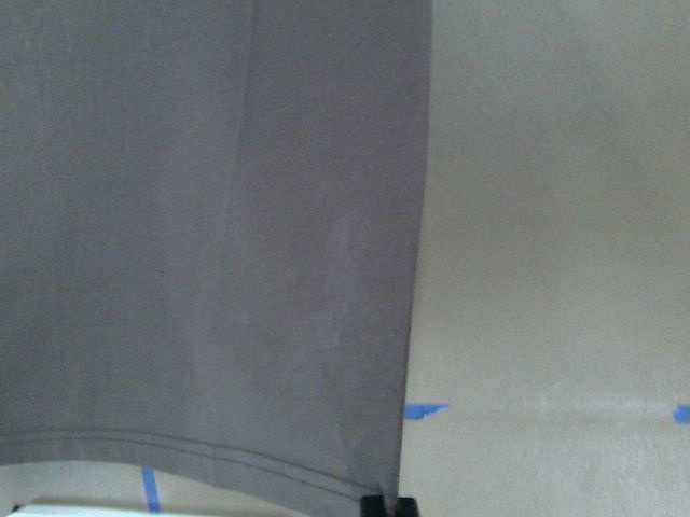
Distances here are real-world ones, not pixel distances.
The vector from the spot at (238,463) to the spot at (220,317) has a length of 3.3 in.
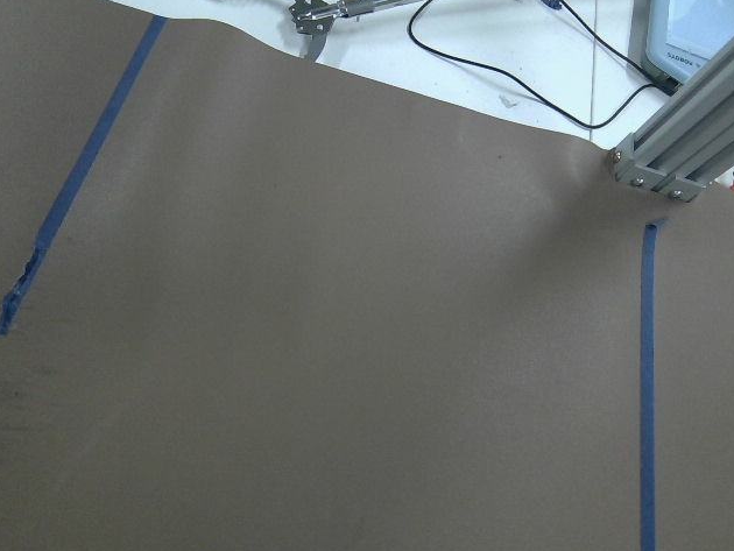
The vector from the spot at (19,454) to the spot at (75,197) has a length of 6.1 in.
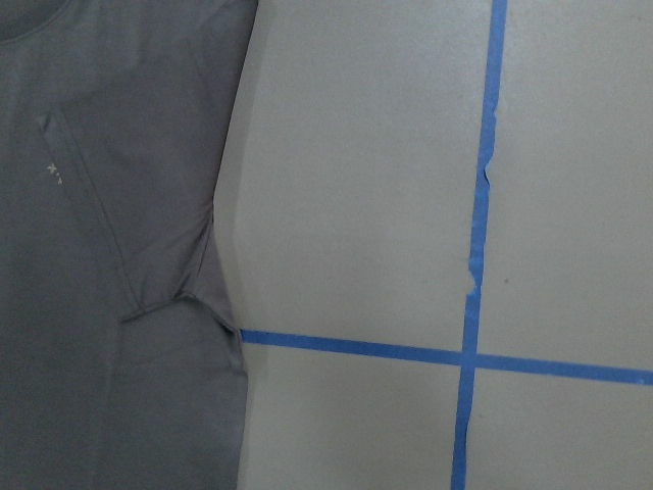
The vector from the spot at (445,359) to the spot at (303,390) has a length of 4.1 in.
